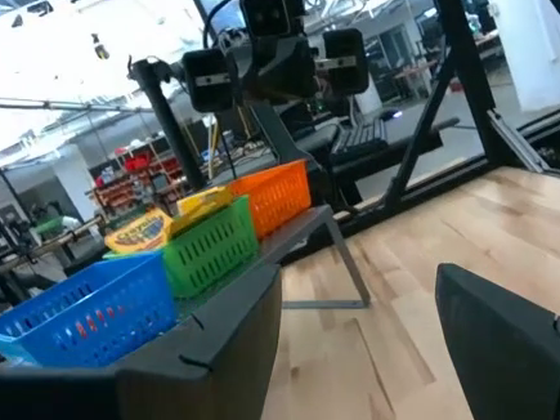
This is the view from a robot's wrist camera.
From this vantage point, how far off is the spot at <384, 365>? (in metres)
About 0.39 m
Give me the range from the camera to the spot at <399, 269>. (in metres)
About 0.55 m
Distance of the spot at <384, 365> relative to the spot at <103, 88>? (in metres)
About 4.78 m
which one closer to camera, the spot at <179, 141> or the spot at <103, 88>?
The spot at <179, 141>
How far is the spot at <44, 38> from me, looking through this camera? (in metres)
About 4.27 m
